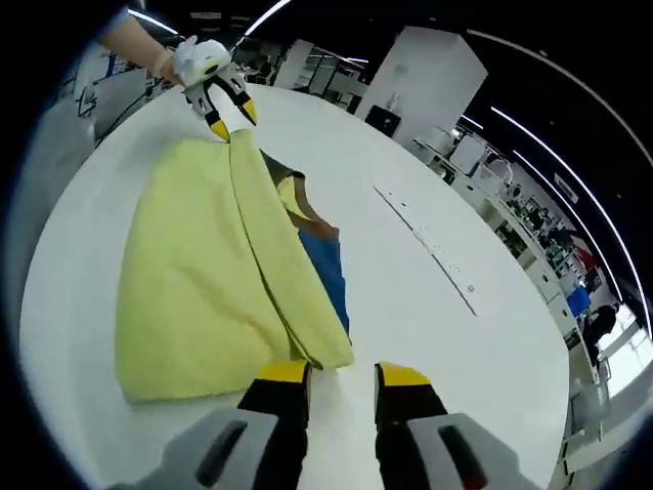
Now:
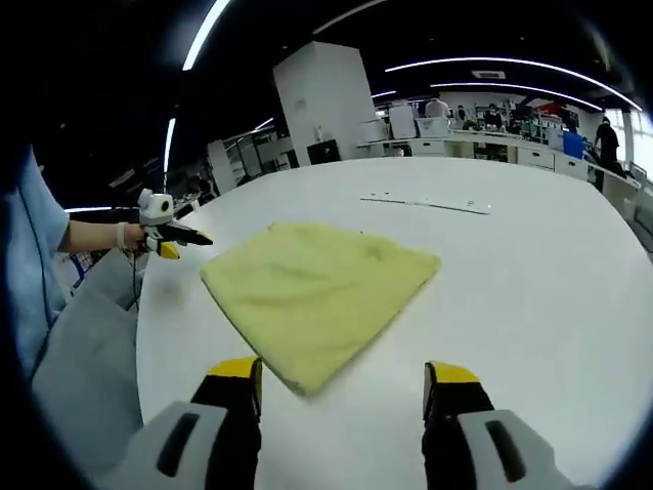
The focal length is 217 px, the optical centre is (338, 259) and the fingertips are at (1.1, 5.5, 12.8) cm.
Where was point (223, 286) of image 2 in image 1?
[163, 178]
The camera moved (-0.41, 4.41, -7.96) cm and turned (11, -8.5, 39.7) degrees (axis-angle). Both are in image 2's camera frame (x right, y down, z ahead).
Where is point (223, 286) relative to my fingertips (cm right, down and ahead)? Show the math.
Same point in image 1: (163, 178)
Lens distortion: too large to triangulate
Depth by eye ≈ 29.3 cm
Right of the camera ≈ -17.4 cm
Down from the camera ≈ 4.0 cm
Offset = (right, down, depth) - fingertips = (-17.4, 4.0, 29.3) - (1.1, 5.5, 12.8) = (-18.5, -1.5, 16.5) cm
Between the fingers? no
